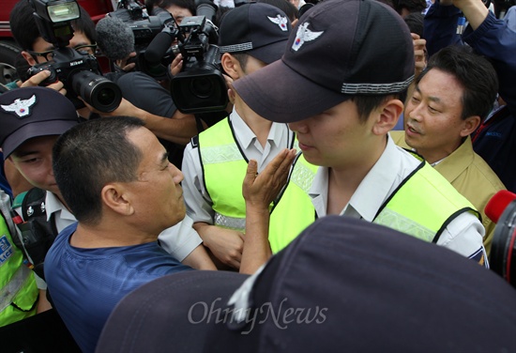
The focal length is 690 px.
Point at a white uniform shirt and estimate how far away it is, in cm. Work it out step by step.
Pixel: (384, 187)
Edge pixels: (320, 168), (483, 234)
Span in pixels = sqrt((483 - 320)**2 + (234 - 168)**2) = 176 px
Real span ~ 29.9 cm
Depth = focal length * real span / span in pixels = 690 * 29.9 / 176 = 117.2 cm
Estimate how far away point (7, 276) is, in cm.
144.7
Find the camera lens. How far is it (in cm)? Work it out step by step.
Pixel: (97, 90)
Edge pixels: (71, 76), (119, 104)
Span in pixels = sqrt((119 - 71)**2 + (104 - 76)**2) = 56 px
Real span ~ 12.4 cm
Depth = focal length * real span / span in pixels = 690 * 12.4 / 56 = 152.8 cm
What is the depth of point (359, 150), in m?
1.142
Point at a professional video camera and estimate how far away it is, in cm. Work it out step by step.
Pixel: (199, 67)
Edge pixels: (199, 5), (200, 112)
Span in pixels = sqrt((200 - 199)**2 + (112 - 5)**2) = 107 px
Real span ~ 25.2 cm
Depth = focal length * real span / span in pixels = 690 * 25.2 / 107 = 162.5 cm
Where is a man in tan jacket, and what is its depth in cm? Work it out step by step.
Pixel: (454, 124)
Edge pixels: (443, 49), (488, 253)
Span in pixels = sqrt((488 - 443)**2 + (253 - 49)**2) = 209 px
Real span ~ 45.0 cm
Depth = focal length * real span / span in pixels = 690 * 45.0 / 209 = 148.6 cm
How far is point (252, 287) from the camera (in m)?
0.829
